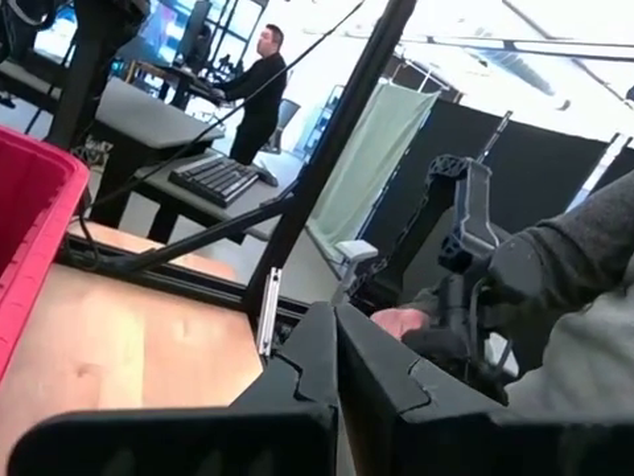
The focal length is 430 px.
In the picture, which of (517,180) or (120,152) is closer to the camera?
(120,152)

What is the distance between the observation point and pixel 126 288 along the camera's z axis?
67.4 centimetres

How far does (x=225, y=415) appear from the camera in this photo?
3.5cm

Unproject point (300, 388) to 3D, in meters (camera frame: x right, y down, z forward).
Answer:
(-0.003, 0.022, 0.064)

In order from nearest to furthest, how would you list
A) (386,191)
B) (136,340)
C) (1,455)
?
1. (1,455)
2. (136,340)
3. (386,191)

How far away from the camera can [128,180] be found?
0.998 meters

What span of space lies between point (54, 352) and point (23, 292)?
10.84 inches

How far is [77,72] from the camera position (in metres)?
0.549

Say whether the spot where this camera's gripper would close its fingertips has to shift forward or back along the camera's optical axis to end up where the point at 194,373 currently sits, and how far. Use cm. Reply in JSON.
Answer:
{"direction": "forward", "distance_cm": 47.2}

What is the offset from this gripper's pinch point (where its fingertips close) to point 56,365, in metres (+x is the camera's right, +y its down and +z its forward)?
(-0.306, 0.127, 0.364)

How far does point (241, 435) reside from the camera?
0.035m

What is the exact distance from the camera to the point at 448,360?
442mm

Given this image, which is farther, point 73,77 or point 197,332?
point 197,332

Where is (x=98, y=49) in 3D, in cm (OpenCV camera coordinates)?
(-28.4, -24.4, 53.8)

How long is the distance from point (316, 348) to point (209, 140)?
1422 millimetres

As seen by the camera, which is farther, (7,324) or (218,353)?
(218,353)

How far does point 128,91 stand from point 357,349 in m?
1.533

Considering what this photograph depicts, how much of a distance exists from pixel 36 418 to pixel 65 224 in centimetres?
20.5

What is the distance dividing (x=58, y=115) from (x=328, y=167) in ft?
1.334

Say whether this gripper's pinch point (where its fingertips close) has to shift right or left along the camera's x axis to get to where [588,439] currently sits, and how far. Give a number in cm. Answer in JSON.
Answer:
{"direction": "right", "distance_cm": 1.9}

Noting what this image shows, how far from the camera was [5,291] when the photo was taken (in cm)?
26.0

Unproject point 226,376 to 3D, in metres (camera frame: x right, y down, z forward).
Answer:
(-0.132, 0.200, 0.609)

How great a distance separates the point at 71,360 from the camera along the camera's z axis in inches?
19.38

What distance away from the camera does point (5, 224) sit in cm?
48.1

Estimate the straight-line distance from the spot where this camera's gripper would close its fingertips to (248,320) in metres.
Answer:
0.694

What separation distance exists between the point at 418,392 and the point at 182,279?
0.748m

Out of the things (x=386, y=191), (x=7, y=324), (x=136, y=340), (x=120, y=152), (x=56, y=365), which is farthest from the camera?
(x=386, y=191)
